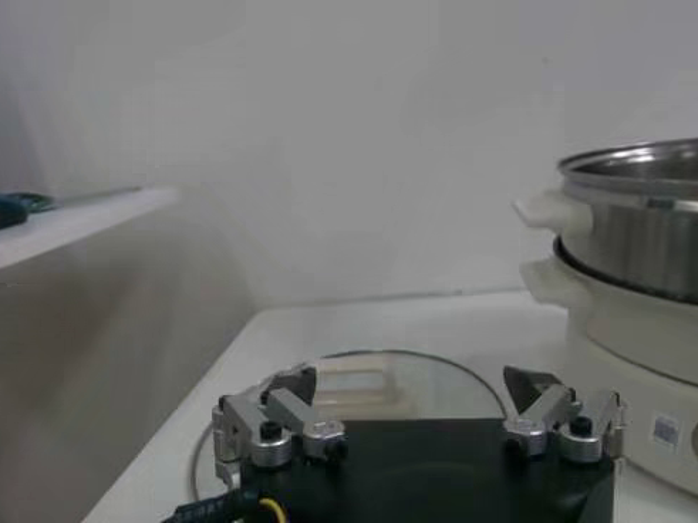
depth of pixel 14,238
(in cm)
The camera sees pixel 14,238 at a depth of 39.8 cm.

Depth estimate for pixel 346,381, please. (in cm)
Pixel 346,381 lies at roughly 42.4 cm from the camera.

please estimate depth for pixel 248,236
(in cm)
In camera coordinates, pixel 248,236 has a depth of 73.9 cm.

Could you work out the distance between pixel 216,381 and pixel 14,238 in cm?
The distance from pixel 216,381 to pixel 14,238 is 25.1 cm.

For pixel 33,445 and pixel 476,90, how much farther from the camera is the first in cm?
Depth-wise, pixel 33,445 exceeds pixel 476,90 by 27.7 cm.

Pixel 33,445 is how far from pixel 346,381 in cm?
The straight-line distance between pixel 346,381 and pixel 33,445 is 79.0 cm.

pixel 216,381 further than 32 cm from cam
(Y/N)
Y

